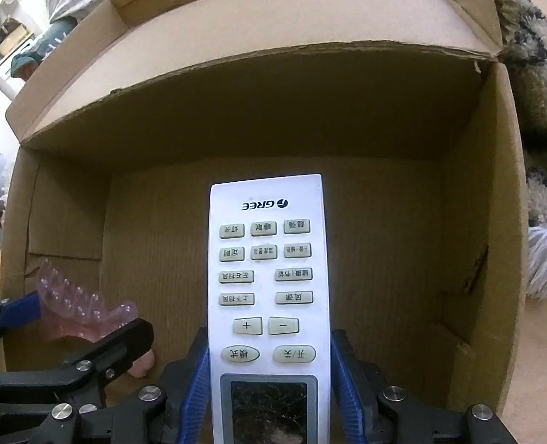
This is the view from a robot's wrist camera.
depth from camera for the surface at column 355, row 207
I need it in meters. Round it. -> That's 0.18 m.
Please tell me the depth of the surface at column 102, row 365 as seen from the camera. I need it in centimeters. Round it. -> Estimated at 10 cm.
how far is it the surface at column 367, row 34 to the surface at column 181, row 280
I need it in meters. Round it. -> Around 0.19 m, point to point.
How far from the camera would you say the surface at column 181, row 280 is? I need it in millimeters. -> It's about 211 mm away.
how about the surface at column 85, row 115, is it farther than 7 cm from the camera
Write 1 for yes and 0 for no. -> 1
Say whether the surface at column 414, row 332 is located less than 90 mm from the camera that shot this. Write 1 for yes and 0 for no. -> 0
